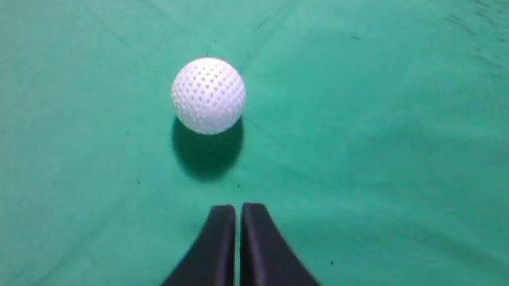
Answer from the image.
Question: Is the white dimpled ball at (208, 93) more than 6 cm in width?
Answer: no

